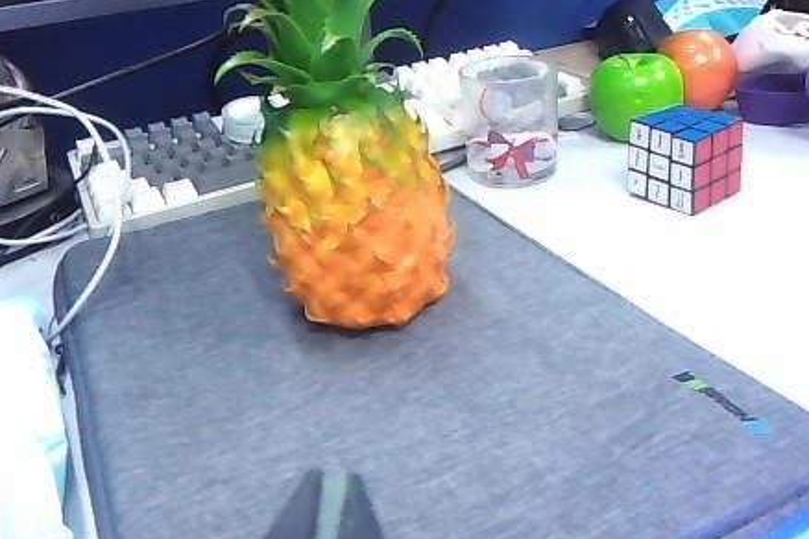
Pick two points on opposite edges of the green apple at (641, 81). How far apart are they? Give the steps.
Physical span ≈ 8.0 cm
Edges: (594, 114), (671, 61)
Apparent span = sqrt((671 - 594)^2 + (114 - 61)^2) = 93 px
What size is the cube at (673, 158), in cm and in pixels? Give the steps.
Physical span ≈ 7.9 cm
Edges: (629, 155), (741, 163)
Apparent span = sqrt((741 - 629)^2 + (163 - 155)^2) = 112 px
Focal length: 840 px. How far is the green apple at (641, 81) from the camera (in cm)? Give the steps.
Depth = focal length * physical span / apparent span = 840 * 8.0 / 93 = 72.3 cm
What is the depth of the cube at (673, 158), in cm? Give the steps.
Depth = focal length * physical span / apparent span = 840 * 7.9 / 112 = 59.2 cm
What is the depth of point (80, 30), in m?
0.725
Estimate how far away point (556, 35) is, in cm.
95.7
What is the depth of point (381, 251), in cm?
42.2
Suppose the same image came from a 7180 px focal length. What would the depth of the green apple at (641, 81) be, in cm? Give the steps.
Depth = focal length * physical span / apparent span = 7180 * 8.0 / 93 = 617.6 cm
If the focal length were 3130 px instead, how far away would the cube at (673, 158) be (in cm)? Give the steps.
Depth = focal length * physical span / apparent span = 3130 * 7.9 / 112 = 220.8 cm
